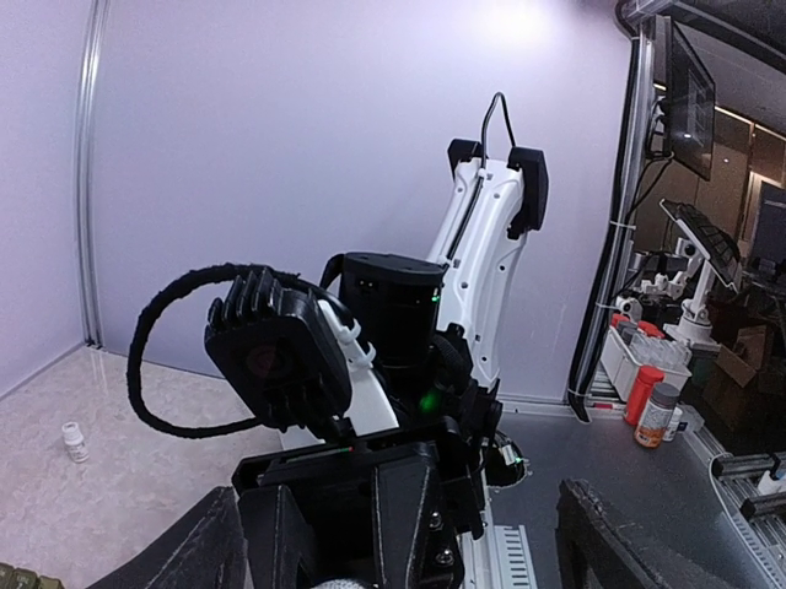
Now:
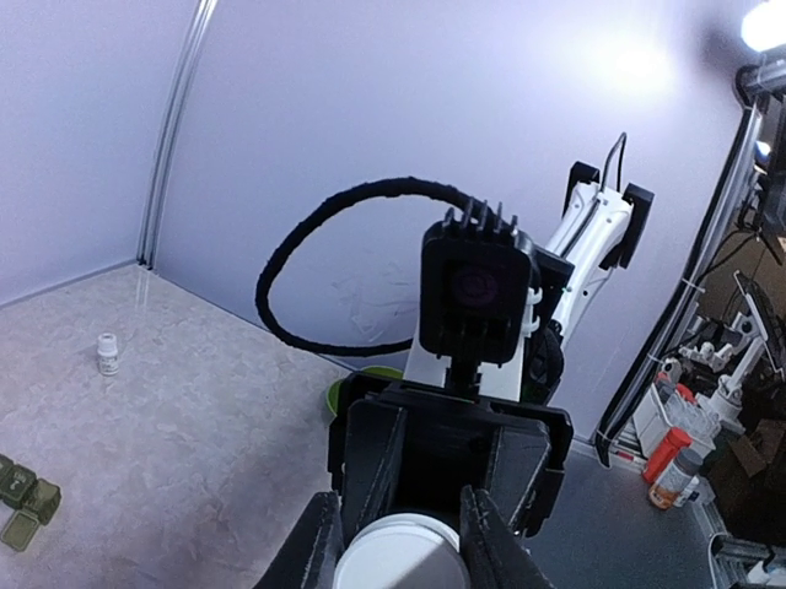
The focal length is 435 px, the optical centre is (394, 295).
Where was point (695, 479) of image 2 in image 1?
[677, 410]
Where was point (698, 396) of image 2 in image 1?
[665, 327]
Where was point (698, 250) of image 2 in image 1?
[619, 189]
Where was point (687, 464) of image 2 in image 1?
[663, 399]
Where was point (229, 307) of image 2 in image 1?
[181, 365]
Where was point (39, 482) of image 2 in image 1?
[41, 580]
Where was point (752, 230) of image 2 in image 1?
[664, 156]
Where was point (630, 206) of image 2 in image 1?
[518, 172]
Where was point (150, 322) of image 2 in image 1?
[109, 399]
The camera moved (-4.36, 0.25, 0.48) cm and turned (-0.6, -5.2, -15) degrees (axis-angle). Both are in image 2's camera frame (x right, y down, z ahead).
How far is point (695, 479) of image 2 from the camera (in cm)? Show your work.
In image 1: (677, 410)
Lens distortion: too large to triangulate
Depth ≈ 60.0 cm
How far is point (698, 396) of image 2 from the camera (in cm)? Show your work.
In image 1: (665, 327)
Lens distortion: too large to triangulate
Depth ≈ 110.5 cm
